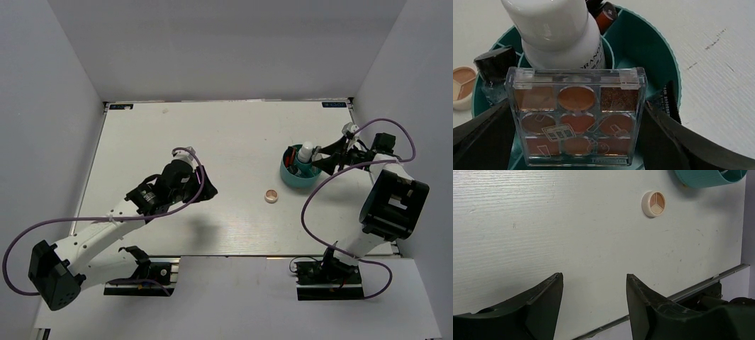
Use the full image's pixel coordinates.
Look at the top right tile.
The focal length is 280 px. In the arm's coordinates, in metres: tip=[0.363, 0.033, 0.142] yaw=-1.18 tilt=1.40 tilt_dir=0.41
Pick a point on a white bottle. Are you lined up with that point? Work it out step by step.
White bottle: pixel (548, 8)
Going straight down, the gripper lands at: (577, 107)
Offset right in the image ≈ -0.005 m
Offset up in the image ≈ 0.022 m
Image right, in the arm's axes = (cos(yaw), sin(yaw)) = (cos(-1.18), sin(-1.18)) = (0.381, -0.925)
Image up, in the arm's axes = (-sin(yaw), cos(yaw)) = (0.925, 0.381)
Move = offset right * image right + offset up * image up = -0.005 * (0.381, -0.925) + 0.022 * (0.925, 0.381) = (0.018, 0.013) m
Target = tip + move = (0.363, 0.033) + (0.018, 0.013) = (0.381, 0.046) m
Length of the move = sqrt(0.018^2 + 0.013^2) = 0.022 m
Lined up (within 0.02 m)? 0.022 >= 0.02, so no
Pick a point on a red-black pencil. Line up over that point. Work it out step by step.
Red-black pencil: pixel (603, 13)
Going straight down, the gripper lands at: (577, 107)
Offset right in the image ≈ 0.013 m
Offset up in the image ≈ 0.080 m
Image right, in the arm's axes = (cos(yaw), sin(yaw)) = (cos(-1.18), sin(-1.18)) = (0.381, -0.925)
Image up, in the arm's axes = (-sin(yaw), cos(yaw)) = (0.925, 0.381)
Move = offset right * image right + offset up * image up = 0.013 * (0.381, -0.925) + 0.080 * (0.925, 0.381) = (0.079, 0.018) m
Target = tip + move = (0.363, 0.033) + (0.079, 0.018) = (0.442, 0.051) m
Length of the move = sqrt(0.079^2 + 0.018^2) = 0.081 m
Lined up to begin with (within 0.02 m)? 0.081 >= 0.02, so no
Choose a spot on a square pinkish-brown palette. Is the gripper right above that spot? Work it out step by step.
Square pinkish-brown palette: pixel (575, 132)
Going straight down, the gripper lands at: (577, 107)
Offset right in the image ≈ -0.002 m
Offset up in the image ≈ -0.012 m
Image right, in the arm's axes = (cos(yaw), sin(yaw)) = (cos(-1.18), sin(-1.18)) = (0.381, -0.925)
Image up, in the arm's axes = (-sin(yaw), cos(yaw)) = (0.925, 0.381)
Move = offset right * image right + offset up * image up = -0.002 * (0.381, -0.925) + (-0.012) * (0.925, 0.381) = (-0.012, -0.003) m
Target = tip + move = (0.363, 0.033) + (-0.012, -0.003) = (0.351, 0.030) m
Length of the move = sqrt((-0.012)^2 + (-0.003)^2) = 0.012 m
Lined up (within 0.02 m)? 0.012 < 0.02, so yes
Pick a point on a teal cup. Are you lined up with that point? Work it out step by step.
Teal cup: pixel (664, 68)
Going straight down, the gripper lands at: (577, 107)
Offset right in the image ≈ 0.058 m
Offset up in the image ≈ 0.055 m
Image right, in the arm's axes = (cos(yaw), sin(yaw)) = (cos(-1.18), sin(-1.18)) = (0.381, -0.925)
Image up, in the arm's axes = (-sin(yaw), cos(yaw)) = (0.925, 0.381)
Move = offset right * image right + offset up * image up = 0.058 * (0.381, -0.925) + 0.055 * (0.925, 0.381) = (0.073, -0.033) m
Target = tip + move = (0.363, 0.033) + (0.073, -0.033) = (0.436, 0.000) m
Length of the move = sqrt(0.073^2 + (-0.033)^2) = 0.080 m
Lined up (within 0.02 m)? 0.080 >= 0.02, so no
